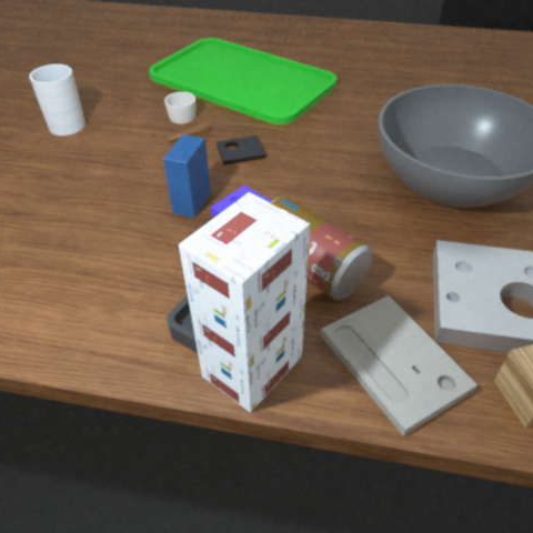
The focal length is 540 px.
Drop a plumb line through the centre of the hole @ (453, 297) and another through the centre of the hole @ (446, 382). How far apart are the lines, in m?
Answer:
0.096
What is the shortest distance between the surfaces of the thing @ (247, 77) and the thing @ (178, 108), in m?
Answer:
0.040
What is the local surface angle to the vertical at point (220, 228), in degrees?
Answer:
90
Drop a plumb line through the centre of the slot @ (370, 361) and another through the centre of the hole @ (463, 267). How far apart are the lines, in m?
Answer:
0.160
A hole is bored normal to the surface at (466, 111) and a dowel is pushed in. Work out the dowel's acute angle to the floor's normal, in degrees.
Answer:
65
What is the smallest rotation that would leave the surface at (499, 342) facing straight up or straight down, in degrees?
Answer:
90
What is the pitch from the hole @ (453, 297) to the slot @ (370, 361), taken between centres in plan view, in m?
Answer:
0.115
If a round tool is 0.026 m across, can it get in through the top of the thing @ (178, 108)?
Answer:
yes
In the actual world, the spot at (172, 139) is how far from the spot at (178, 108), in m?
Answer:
0.062
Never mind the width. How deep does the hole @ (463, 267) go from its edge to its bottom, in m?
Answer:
0.006
